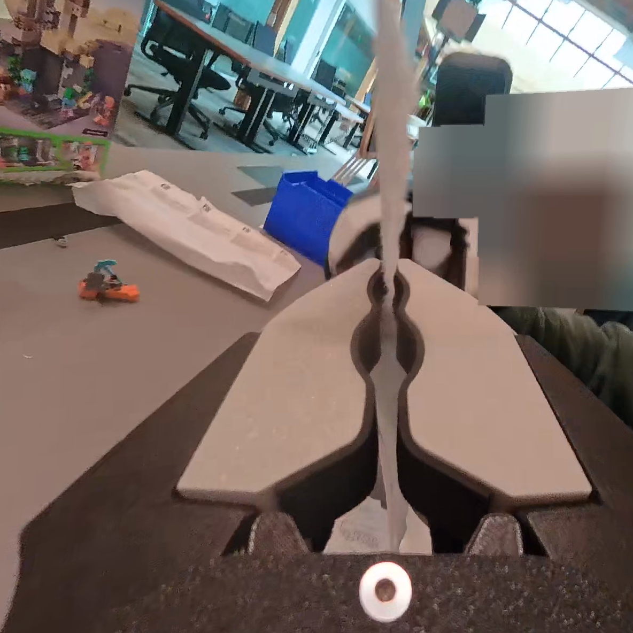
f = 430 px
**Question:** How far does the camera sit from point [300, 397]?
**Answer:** ~8.2 cm.

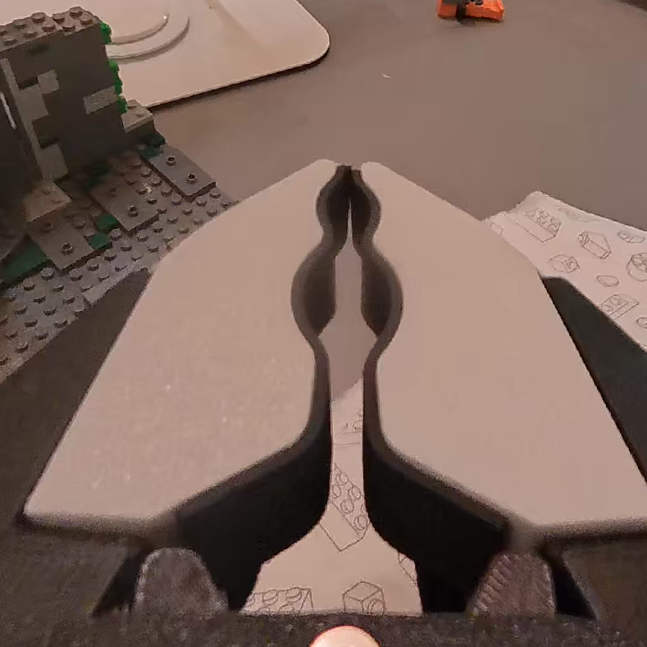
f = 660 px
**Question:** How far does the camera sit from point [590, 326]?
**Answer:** ~8.6 cm.

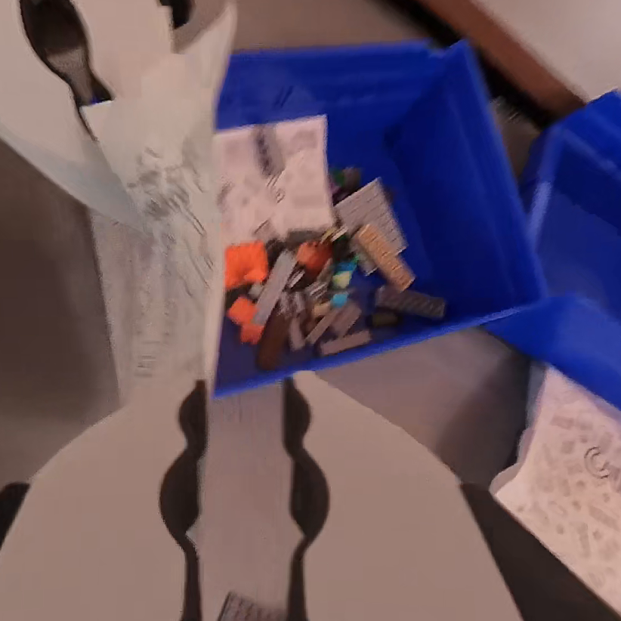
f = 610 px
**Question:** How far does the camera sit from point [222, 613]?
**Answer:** ~41.0 cm.

